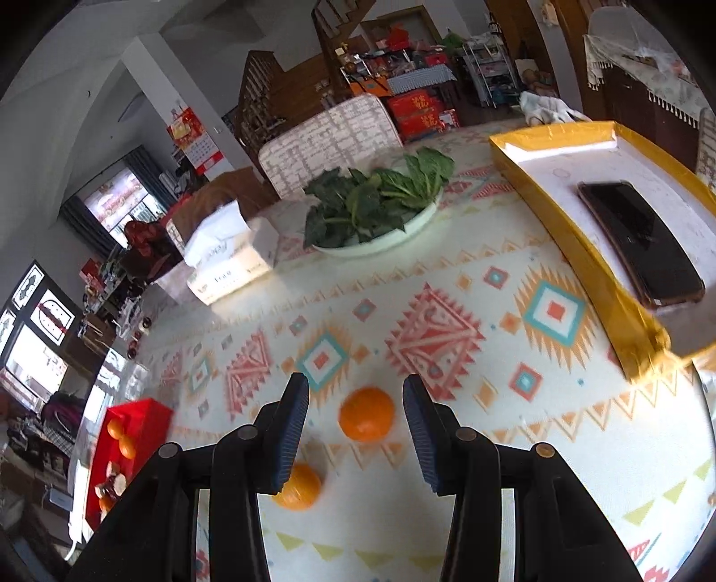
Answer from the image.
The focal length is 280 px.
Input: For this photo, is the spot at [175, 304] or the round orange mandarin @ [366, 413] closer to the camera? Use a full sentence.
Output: Out of the spot at [175, 304] and the round orange mandarin @ [366, 413], closest to the camera is the round orange mandarin @ [366, 413].
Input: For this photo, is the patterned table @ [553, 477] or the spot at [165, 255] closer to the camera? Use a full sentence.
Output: Out of the patterned table @ [553, 477] and the spot at [165, 255], closest to the camera is the patterned table @ [553, 477].
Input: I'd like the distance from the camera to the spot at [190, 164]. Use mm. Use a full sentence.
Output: The depth of the spot at [190, 164] is 2189 mm.
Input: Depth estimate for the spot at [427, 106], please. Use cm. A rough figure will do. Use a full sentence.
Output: Along the camera's viewing axis, the spot at [427, 106] is 156 cm out.
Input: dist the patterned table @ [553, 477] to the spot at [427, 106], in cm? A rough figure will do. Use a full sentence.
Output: The straight-line distance between the patterned table @ [553, 477] and the spot at [427, 106] is 221 cm.
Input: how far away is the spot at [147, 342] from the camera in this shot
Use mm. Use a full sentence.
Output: The spot at [147, 342] has a depth from the camera of 479 mm.
